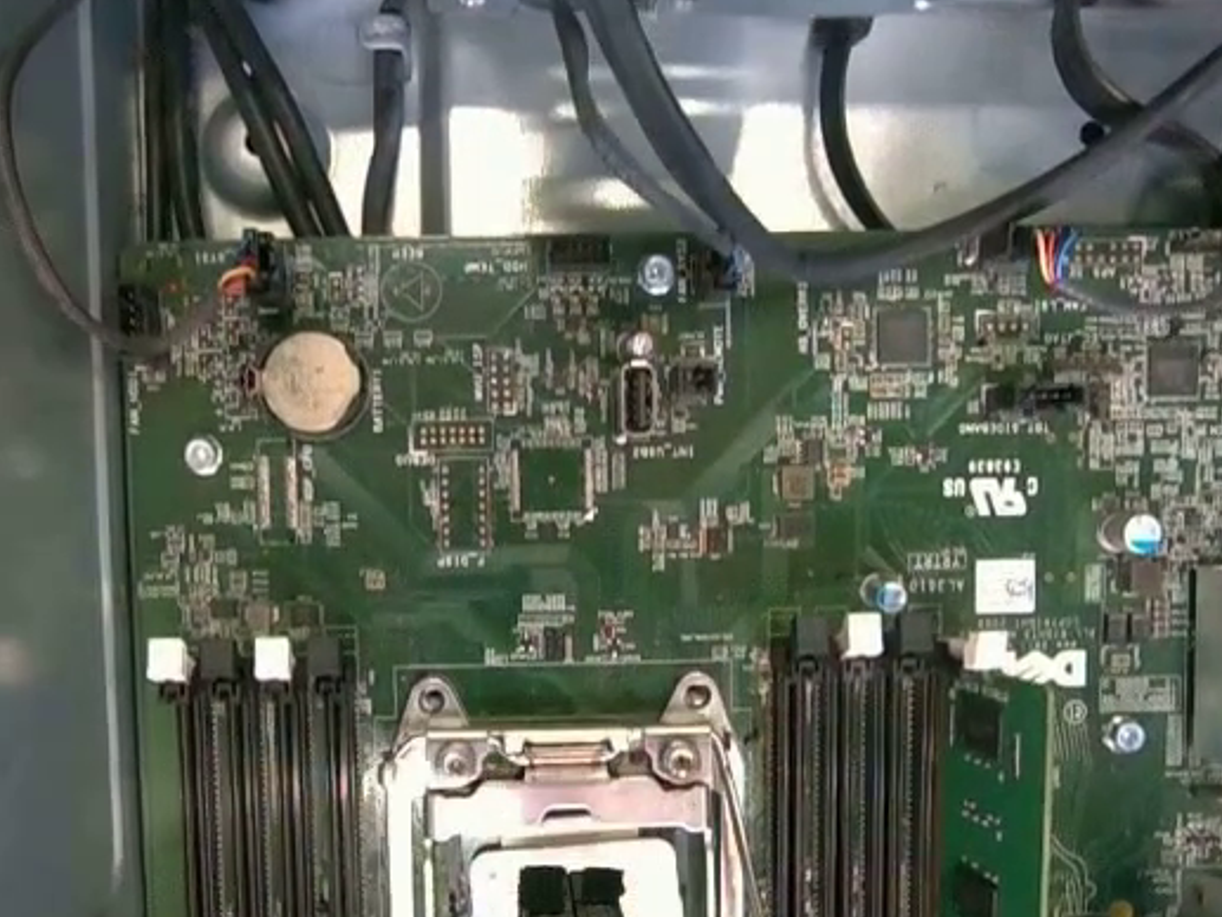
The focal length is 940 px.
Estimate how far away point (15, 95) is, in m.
0.155
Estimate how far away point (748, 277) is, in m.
0.194
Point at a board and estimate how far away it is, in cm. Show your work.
Pixel: (606, 476)
Edges: (134, 639), (1191, 652)
Size in the image = sqrt((1191 - 134)^2 + (652 - 639)^2) = 1057 px
Real size ≈ 22.5 cm
Distance = focal length * real size / size in the image = 940 * 22.5 / 1057 = 20.0 cm
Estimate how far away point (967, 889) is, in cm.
18.5
